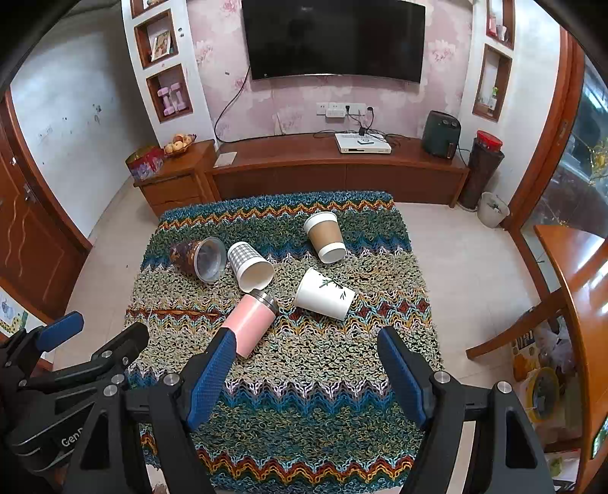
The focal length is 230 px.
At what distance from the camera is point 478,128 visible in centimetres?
115.0

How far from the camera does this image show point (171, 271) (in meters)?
0.478

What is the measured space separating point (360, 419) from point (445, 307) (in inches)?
39.99

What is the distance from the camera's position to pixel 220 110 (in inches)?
49.43

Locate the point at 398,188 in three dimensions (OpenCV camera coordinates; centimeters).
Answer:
(59.2, -52.3, 140.0)

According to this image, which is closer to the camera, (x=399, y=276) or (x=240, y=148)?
(x=399, y=276)

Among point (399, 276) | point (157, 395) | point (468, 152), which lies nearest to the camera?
point (157, 395)

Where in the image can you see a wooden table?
(581, 304)

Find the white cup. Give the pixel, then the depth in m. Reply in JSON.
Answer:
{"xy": [325, 295], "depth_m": 0.361}

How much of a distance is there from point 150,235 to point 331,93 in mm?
1626

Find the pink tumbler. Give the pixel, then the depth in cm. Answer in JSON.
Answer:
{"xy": [251, 319], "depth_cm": 35.0}

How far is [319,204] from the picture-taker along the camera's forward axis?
56.7 centimetres

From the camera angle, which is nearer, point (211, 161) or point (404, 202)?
point (211, 161)

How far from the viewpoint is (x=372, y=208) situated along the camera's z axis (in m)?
0.553

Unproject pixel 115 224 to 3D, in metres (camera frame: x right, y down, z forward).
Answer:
(-1.784, -0.408, 1.612)

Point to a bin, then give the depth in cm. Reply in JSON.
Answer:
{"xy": [492, 209], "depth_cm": 126.4}

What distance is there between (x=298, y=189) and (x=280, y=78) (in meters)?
0.765

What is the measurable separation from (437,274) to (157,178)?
1.738m

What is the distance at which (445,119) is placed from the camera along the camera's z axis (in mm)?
1073

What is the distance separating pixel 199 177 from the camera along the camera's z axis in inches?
46.88

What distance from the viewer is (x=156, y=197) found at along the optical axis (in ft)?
4.046
